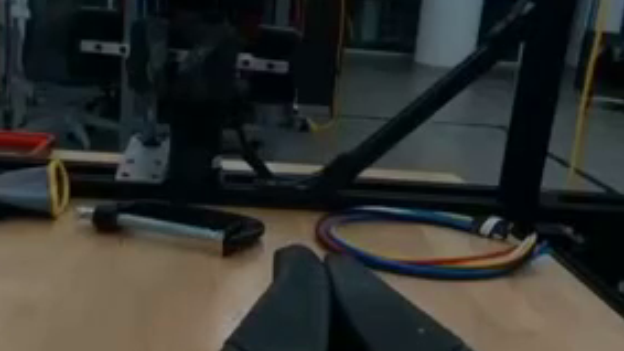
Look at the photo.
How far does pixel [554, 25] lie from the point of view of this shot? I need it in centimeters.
Its depth is about 76.3 centimeters.
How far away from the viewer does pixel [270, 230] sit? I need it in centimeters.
70.9 centimeters or so.
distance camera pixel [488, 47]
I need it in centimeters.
About 77.6 centimeters.
